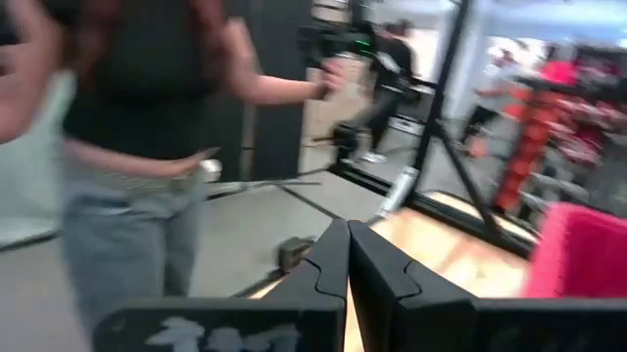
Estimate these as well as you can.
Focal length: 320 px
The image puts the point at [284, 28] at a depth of 2.29 meters.
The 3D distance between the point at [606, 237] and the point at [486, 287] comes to 0.21 meters.
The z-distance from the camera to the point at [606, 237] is 0.41 meters.
